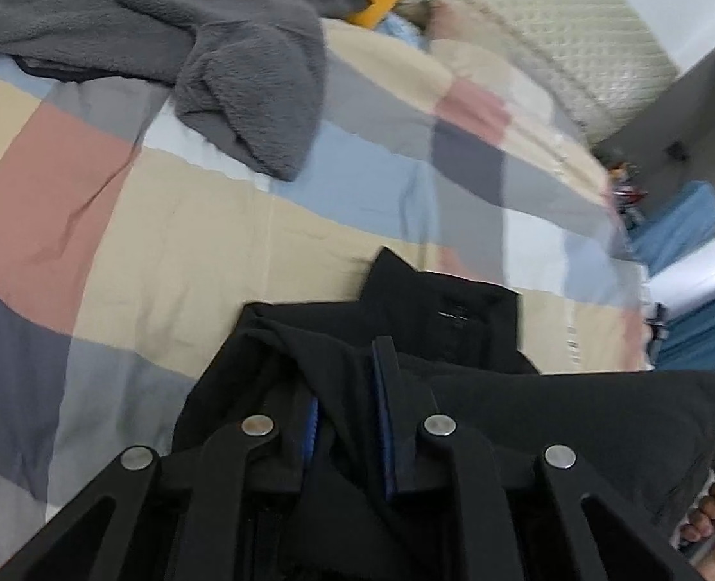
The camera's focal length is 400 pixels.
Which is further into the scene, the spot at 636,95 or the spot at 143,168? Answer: The spot at 636,95
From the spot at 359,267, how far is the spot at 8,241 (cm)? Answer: Around 40 cm
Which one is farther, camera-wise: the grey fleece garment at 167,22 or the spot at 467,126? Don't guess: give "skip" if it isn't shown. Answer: The spot at 467,126
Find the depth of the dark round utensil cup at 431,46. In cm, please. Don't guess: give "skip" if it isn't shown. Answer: skip
